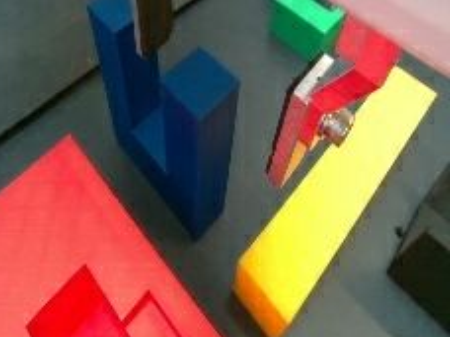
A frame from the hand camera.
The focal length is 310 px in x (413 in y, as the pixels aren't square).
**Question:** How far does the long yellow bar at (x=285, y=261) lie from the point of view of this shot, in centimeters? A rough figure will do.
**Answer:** Around 18 centimeters.

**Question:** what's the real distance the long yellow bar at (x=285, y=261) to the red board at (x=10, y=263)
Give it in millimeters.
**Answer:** Approximately 152 millimeters.

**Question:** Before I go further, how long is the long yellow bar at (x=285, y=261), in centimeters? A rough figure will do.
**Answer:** Roughly 20 centimeters.

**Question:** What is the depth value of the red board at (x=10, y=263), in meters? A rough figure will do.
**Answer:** The camera is 0.16 meters from the red board at (x=10, y=263).

